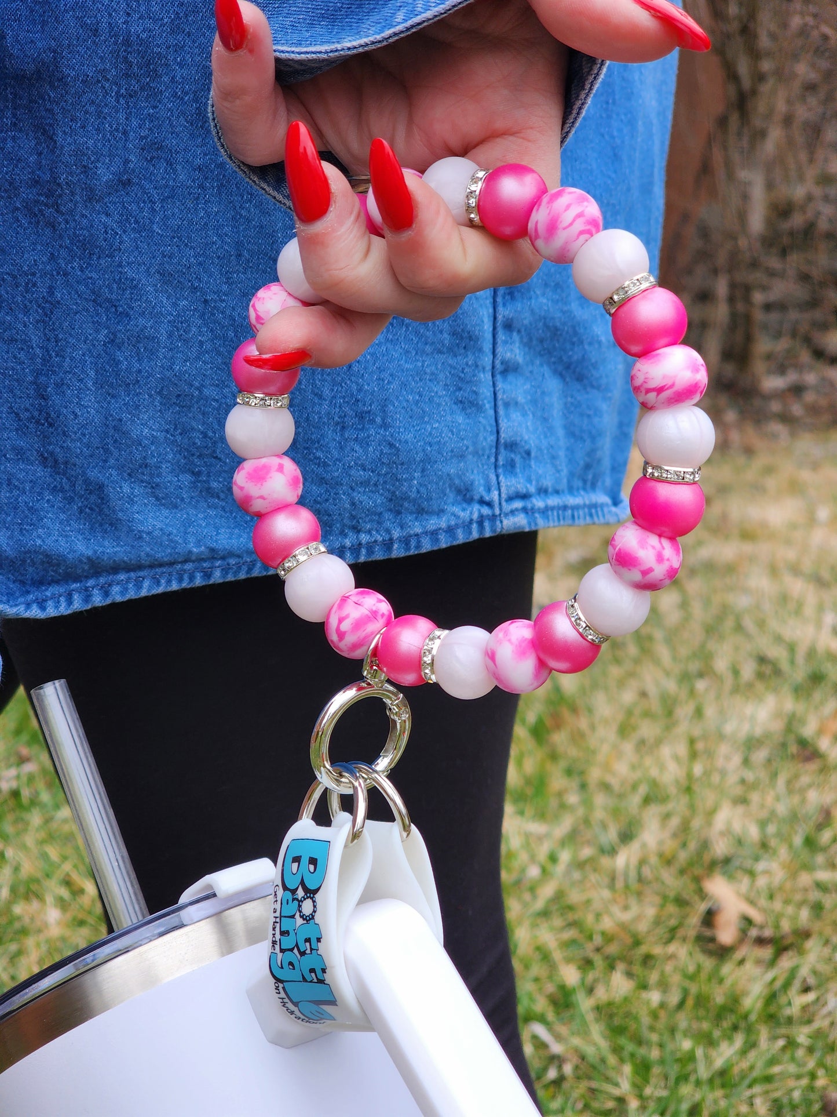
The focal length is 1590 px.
Q: At what distance from the camera does the white bead at pixel (611, 602) appear? Measure in cm. Round it. Tell me briefly.
A: 34 centimetres, roughly.
Q: How about the beaded bracelet at pixel (651, 492), does it exceed 19 centimetres across? (Y/N)
A: N.
Q: Estimate depth: the beaded bracelet at pixel (651, 492). Measure in cm. Round it. Answer in a sentence.
A: That's 33 centimetres.
